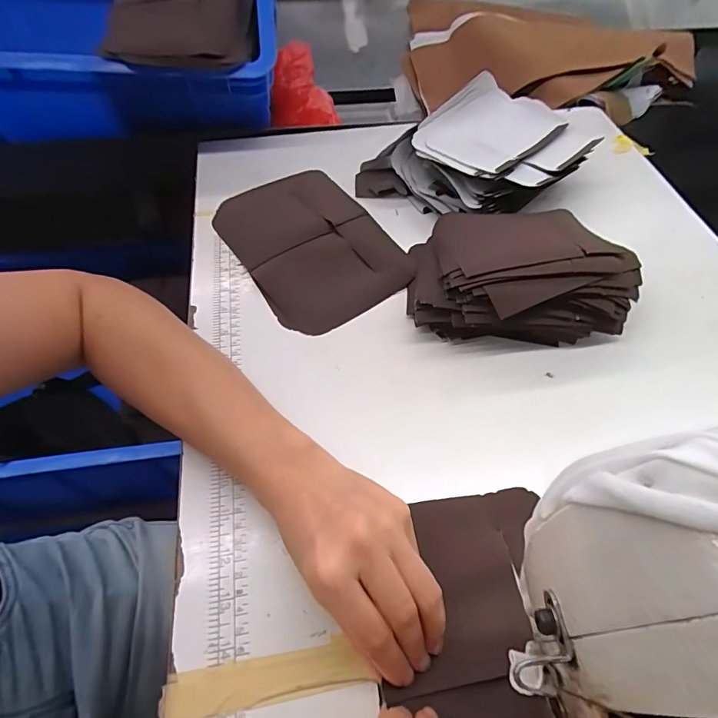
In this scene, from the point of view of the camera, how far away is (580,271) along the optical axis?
339mm

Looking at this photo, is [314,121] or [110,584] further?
[314,121]

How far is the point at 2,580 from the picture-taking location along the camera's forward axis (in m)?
0.37

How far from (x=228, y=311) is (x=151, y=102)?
29.2 centimetres

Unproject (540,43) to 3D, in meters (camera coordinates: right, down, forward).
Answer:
(0.307, -0.534, 0.748)

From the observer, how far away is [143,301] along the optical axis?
1.115 ft

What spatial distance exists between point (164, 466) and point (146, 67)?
43.6 centimetres

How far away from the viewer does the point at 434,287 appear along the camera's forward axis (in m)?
0.36

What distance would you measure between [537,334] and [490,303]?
5.4 cm

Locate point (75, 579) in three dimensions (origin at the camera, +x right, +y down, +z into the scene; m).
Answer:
(-0.256, 0.199, 0.399)

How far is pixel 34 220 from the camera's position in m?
0.61

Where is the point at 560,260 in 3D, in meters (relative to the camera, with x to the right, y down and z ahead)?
(0.156, -0.077, 0.343)

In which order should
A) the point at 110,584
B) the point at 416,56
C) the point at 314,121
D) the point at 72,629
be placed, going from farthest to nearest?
the point at 416,56
the point at 314,121
the point at 110,584
the point at 72,629

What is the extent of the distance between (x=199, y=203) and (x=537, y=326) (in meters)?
0.36

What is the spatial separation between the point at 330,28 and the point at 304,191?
0.39 metres

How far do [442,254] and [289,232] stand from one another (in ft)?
0.49

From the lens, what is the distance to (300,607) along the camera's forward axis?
0.26 m

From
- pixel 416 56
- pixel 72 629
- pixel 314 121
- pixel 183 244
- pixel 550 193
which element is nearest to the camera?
pixel 72 629

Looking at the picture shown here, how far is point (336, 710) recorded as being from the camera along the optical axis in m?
0.23

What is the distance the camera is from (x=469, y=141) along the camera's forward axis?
0.49 meters

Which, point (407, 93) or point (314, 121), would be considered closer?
point (314, 121)

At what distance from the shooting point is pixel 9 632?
1.129ft

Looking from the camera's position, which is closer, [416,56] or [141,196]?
[141,196]
